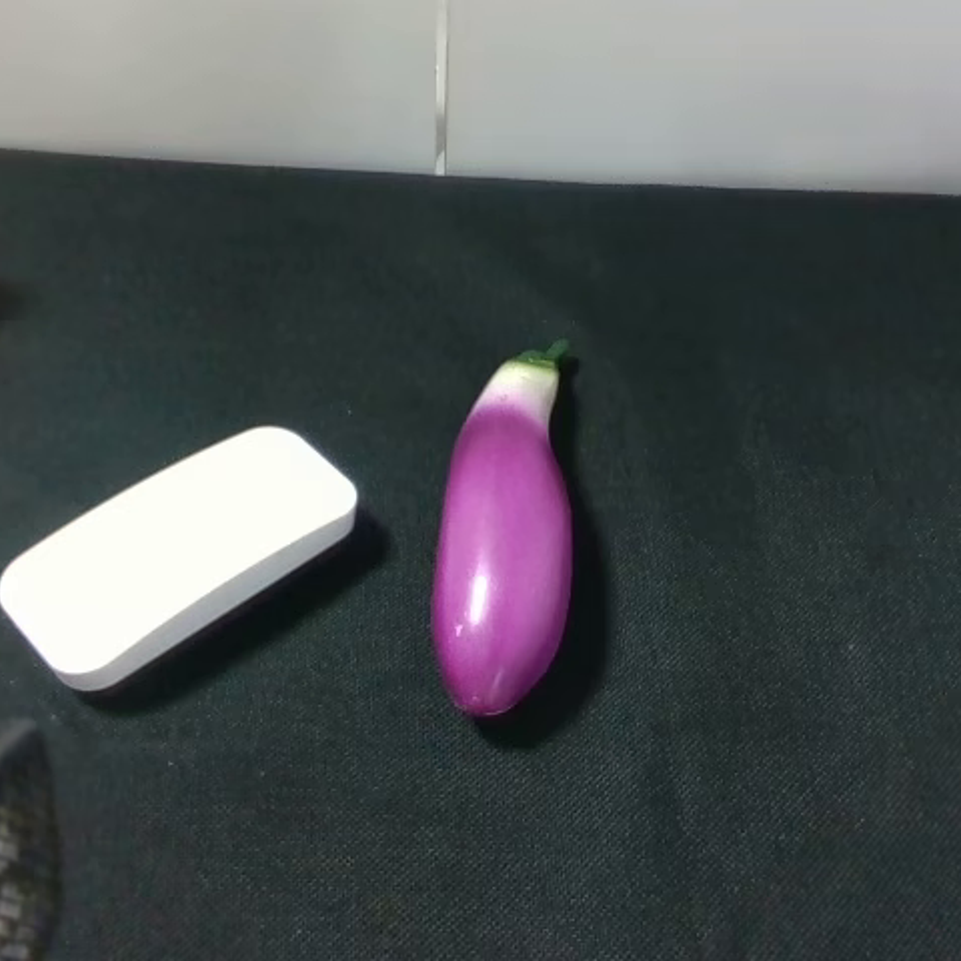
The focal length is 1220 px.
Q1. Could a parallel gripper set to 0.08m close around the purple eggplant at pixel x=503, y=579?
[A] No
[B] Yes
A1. [B]

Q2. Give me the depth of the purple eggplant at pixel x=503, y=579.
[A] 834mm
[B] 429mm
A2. [B]

